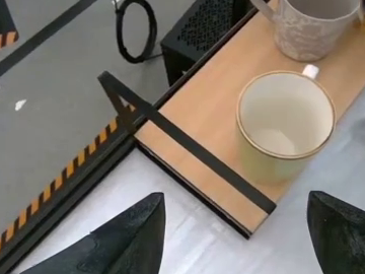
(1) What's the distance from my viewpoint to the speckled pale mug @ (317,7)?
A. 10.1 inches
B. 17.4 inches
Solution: B.
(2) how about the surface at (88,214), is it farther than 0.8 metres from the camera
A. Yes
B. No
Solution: B.
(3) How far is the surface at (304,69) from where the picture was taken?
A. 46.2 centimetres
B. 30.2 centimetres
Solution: A.
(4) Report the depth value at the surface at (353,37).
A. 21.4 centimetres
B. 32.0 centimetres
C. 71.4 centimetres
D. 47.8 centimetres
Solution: D.
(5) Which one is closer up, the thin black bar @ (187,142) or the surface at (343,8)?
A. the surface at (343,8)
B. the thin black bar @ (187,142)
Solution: B.
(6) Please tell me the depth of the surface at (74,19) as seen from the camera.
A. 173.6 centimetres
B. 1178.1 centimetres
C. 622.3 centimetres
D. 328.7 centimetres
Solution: A.
